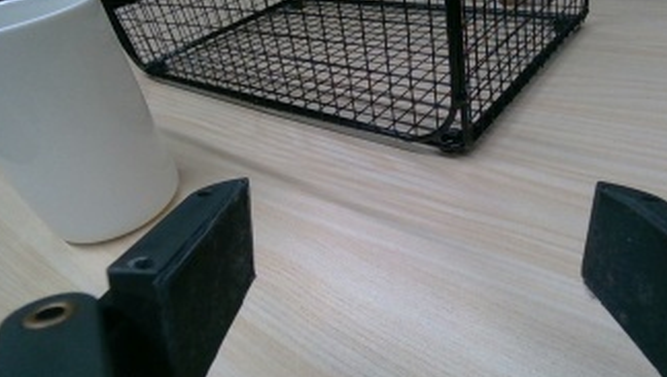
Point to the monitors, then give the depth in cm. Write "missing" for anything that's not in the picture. missing
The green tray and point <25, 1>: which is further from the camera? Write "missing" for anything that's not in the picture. missing
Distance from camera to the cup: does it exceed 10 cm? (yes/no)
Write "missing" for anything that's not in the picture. yes
